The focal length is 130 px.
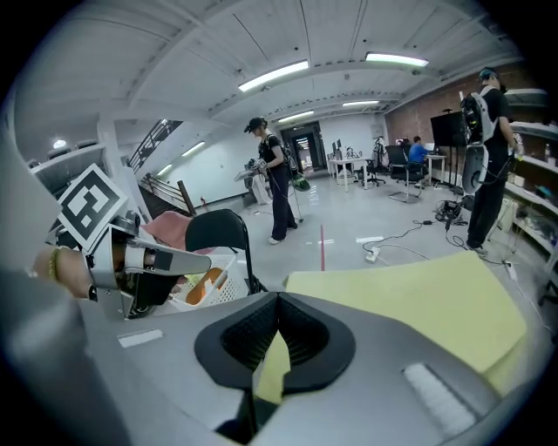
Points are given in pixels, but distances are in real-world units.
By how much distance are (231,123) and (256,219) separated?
11.010ft

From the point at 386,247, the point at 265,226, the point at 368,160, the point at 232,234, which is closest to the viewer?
the point at 232,234

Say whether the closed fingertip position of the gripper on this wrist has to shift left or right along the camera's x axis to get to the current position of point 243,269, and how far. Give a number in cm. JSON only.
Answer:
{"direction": "left", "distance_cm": 39.4}

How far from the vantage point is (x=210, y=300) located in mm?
358

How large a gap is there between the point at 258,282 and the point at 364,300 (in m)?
0.450

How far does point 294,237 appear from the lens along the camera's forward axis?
1.737 m

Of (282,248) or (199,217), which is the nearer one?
(199,217)

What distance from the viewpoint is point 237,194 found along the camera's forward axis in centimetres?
460.1

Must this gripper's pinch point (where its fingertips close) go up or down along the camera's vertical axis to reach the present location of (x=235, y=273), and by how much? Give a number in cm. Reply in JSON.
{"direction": "down", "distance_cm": 13.5}

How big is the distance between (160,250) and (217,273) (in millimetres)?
543

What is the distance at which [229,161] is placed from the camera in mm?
4105

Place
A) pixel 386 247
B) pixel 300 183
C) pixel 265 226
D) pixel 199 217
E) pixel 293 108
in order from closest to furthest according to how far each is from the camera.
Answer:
pixel 199 217
pixel 386 247
pixel 300 183
pixel 265 226
pixel 293 108

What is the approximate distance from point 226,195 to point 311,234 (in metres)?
4.097

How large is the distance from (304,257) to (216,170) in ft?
15.134

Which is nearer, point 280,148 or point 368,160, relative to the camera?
point 280,148

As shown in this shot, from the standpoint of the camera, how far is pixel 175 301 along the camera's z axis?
1.242 ft

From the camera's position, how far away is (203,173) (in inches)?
176.04

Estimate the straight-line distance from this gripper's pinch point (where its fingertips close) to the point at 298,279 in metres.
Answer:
0.497

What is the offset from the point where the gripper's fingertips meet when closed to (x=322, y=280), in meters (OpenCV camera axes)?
(0.186, 0.176, 0.412)

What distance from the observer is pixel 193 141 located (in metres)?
3.790

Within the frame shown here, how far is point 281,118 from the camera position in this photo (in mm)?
3839

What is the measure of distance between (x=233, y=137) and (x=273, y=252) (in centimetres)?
414.0

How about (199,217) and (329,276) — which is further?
(199,217)

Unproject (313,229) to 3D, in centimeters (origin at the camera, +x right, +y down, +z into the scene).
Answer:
(46.7, 3.9, 178.4)

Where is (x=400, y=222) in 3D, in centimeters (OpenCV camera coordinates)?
(154.2, -5.3, 133.0)

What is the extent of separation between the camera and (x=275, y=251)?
1.572 meters

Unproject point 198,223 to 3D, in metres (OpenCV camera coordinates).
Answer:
(-0.438, -0.018, 0.646)
